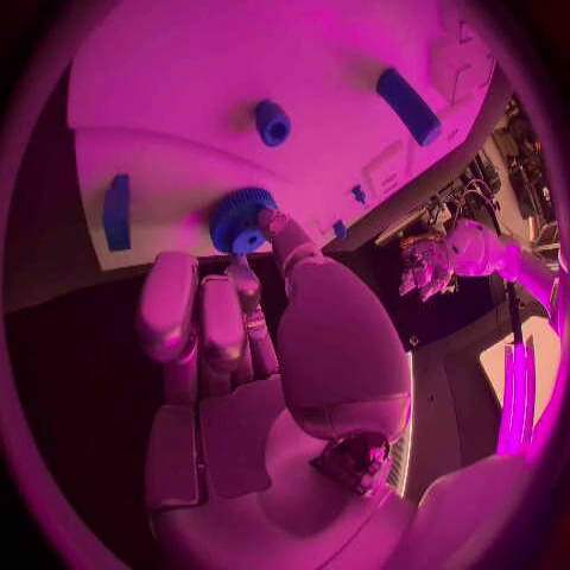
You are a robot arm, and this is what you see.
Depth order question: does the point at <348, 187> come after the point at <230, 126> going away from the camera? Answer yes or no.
Yes.

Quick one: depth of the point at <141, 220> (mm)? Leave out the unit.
79

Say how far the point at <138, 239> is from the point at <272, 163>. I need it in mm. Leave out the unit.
105

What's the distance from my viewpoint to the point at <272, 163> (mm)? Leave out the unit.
89

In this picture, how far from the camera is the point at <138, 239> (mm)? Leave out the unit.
89

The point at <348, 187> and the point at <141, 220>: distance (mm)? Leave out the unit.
207

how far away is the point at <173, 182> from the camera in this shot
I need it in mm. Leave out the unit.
73

